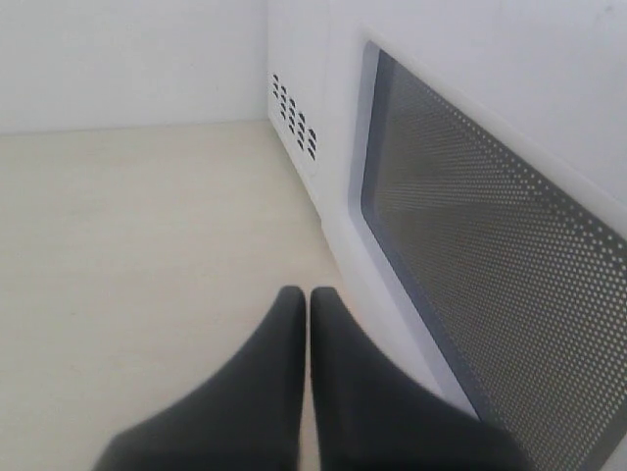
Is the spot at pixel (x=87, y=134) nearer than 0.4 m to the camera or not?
No.

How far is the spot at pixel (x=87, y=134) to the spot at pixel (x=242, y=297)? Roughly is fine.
About 0.35 m.

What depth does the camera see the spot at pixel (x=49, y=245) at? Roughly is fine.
About 0.42 m.

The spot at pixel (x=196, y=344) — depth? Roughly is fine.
About 0.33 m.

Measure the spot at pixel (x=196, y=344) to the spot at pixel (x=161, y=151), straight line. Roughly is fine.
About 0.30 m.

